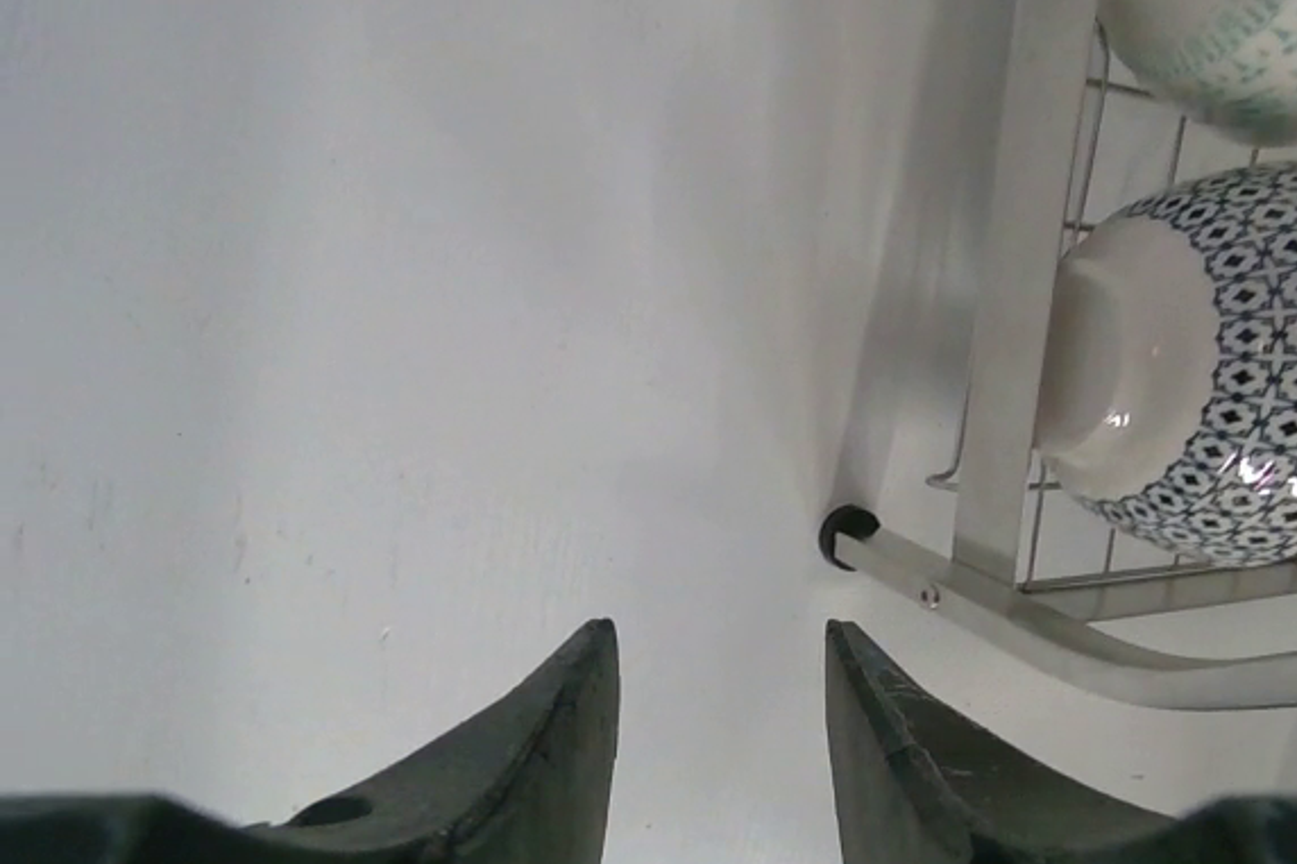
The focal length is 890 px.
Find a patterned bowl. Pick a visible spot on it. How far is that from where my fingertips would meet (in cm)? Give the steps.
Where the fingertips would meet: pixel (719, 642), depth ≈ 14.9 cm
Patterned bowl: pixel (1236, 366), depth ≈ 20.6 cm
Ahead = object depth - fingertip depth = 20.6 - 14.9 = 5.7 cm
Right of the fingertips ≈ 12.1 cm
Down from the fingertips ≈ -5.8 cm
Total distance = sqrt(ahead^2 + right^2 + down^2) = sqrt(5.7^2 + 12.1^2 + (-5.8)^2) = 14.6 cm
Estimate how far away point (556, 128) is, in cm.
24.7
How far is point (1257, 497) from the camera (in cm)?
21.8
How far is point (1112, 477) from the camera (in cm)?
23.6
